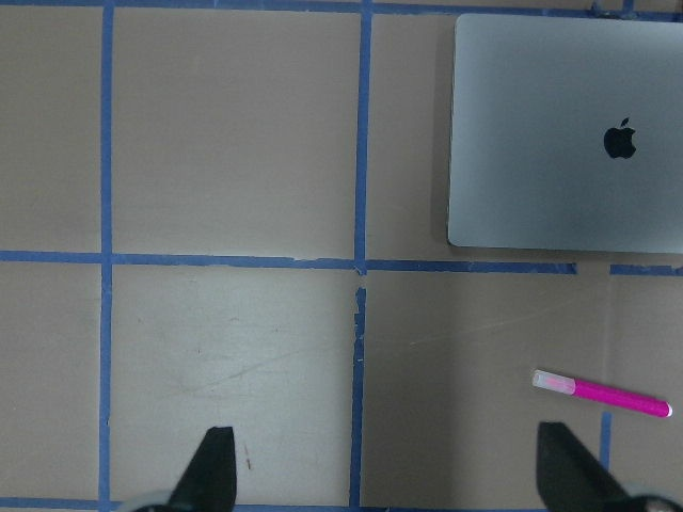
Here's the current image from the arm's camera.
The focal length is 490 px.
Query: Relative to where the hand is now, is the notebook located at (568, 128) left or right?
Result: Right.
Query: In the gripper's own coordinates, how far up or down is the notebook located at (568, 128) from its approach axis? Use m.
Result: 0.145 m up.
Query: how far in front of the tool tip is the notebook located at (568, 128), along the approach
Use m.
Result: 0.314 m.
